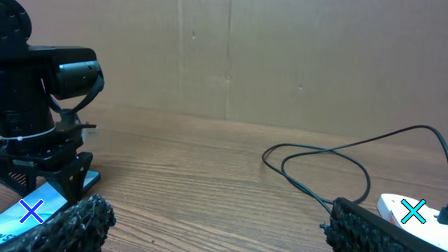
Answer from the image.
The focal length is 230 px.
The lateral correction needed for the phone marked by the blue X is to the left.
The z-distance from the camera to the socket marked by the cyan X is 0.310 meters.
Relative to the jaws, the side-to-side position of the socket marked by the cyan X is 0.262 meters right.
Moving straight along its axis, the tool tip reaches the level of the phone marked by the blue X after 0.155 meters.
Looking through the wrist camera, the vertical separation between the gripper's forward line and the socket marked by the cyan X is 0.166 meters down.
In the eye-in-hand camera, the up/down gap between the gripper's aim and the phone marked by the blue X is 0.163 meters down.
